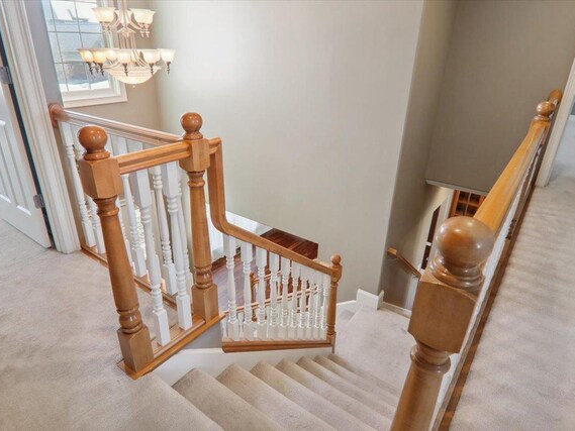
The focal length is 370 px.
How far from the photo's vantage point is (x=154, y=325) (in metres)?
1.79

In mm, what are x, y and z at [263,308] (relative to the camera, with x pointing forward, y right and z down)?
(2360, -154, 590)

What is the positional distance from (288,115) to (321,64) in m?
0.69

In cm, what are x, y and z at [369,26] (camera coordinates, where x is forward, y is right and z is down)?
(349, 77, -177)

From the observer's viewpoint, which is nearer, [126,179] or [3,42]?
[126,179]

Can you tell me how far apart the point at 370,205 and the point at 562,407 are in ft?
9.10

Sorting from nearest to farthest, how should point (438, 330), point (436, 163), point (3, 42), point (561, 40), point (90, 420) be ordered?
point (438, 330), point (90, 420), point (3, 42), point (561, 40), point (436, 163)

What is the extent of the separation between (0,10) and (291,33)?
267cm

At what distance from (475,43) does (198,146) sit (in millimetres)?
3816

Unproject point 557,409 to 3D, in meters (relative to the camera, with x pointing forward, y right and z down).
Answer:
(1.43, 1.03, 0.74)

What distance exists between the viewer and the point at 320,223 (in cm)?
451

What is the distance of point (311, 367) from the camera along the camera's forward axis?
2.78 metres

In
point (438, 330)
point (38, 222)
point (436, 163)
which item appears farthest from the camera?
point (436, 163)

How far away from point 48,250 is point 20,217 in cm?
39

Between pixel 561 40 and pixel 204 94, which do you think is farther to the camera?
pixel 204 94

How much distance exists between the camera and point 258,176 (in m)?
4.82

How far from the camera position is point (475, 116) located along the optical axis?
4.28 metres

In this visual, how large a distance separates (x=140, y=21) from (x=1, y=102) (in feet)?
4.19

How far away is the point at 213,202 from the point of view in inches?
68.2

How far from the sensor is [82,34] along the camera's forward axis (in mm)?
4221

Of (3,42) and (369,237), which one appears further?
(369,237)

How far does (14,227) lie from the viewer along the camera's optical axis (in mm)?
2756

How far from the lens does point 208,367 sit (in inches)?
76.3
